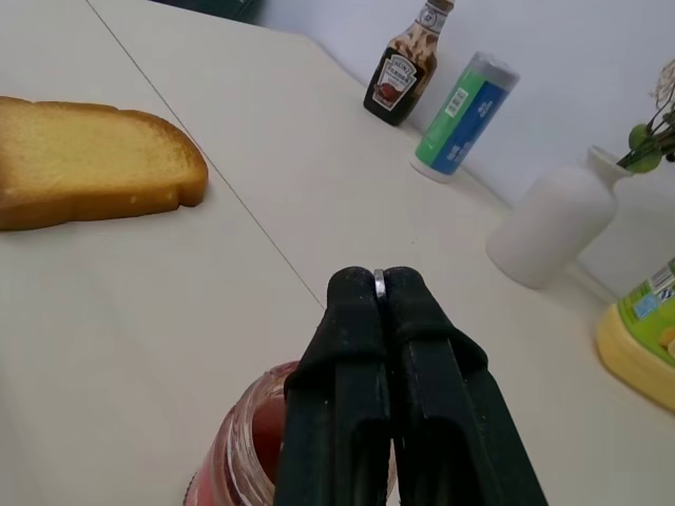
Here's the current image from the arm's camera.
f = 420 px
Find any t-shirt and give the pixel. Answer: I don't see the t-shirt anywhere in the frame.
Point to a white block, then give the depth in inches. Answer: The camera can't see the white block from here.
Does the jar seen at <247, 447> or the spot at <33, 335> sit farther from the camera? Answer: The spot at <33, 335> is further away.
